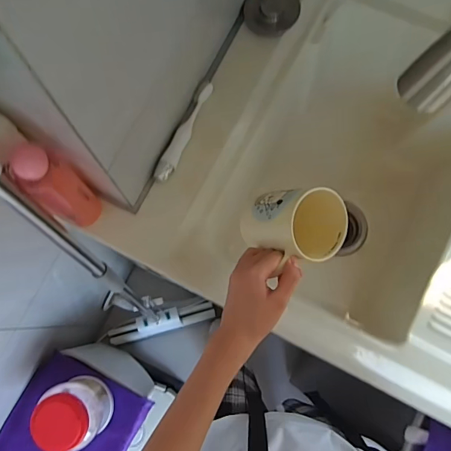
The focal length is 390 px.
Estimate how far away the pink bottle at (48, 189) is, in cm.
49.5
